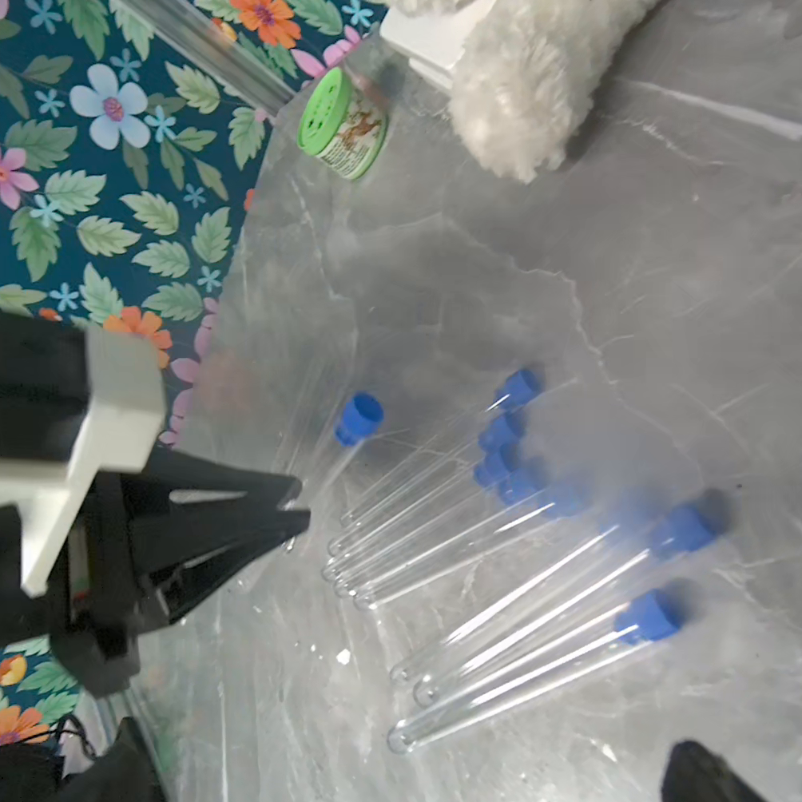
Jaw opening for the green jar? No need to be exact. 7 centimeters wide.
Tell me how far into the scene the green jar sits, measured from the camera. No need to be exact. Roughly 45 centimeters from the viewpoint.
